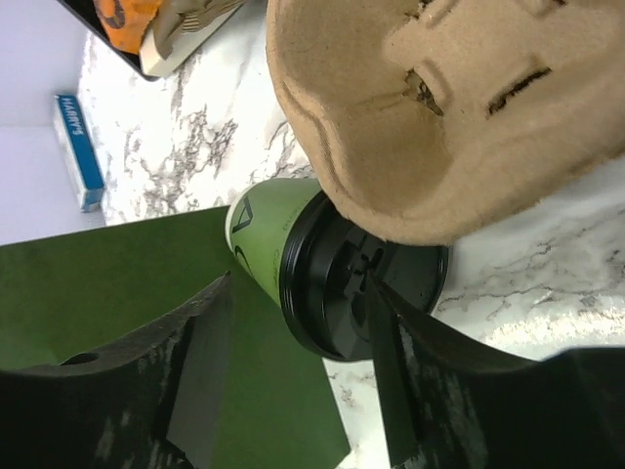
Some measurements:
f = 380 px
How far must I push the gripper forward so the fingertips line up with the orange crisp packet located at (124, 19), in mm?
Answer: 244mm
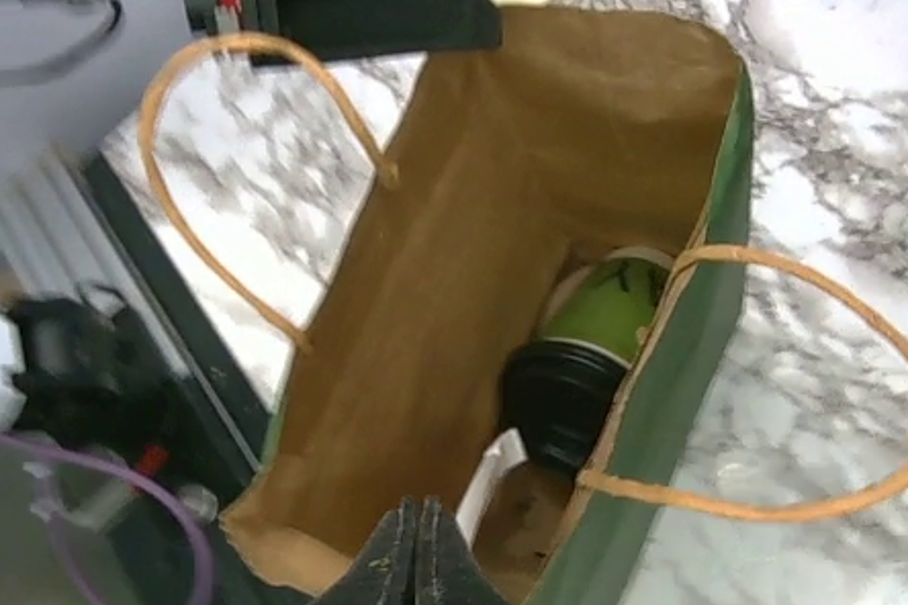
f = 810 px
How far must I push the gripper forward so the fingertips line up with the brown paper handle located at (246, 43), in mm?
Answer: 158mm
